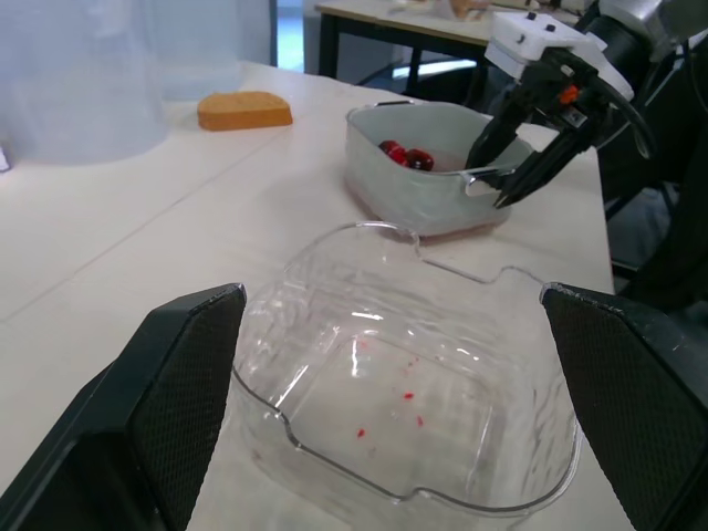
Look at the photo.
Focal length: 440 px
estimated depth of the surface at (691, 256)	93.0 cm.
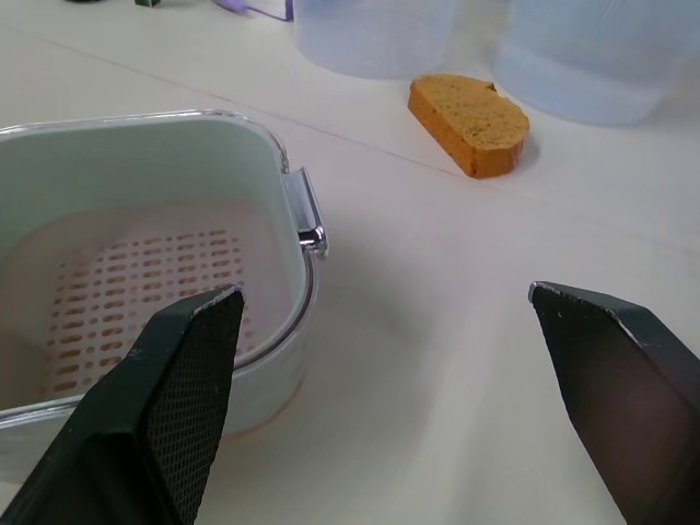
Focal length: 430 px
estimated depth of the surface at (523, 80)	37.3 cm.
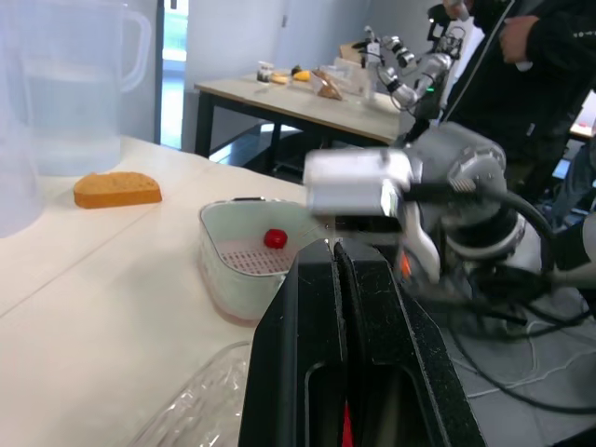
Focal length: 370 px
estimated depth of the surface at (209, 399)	29.4 cm.
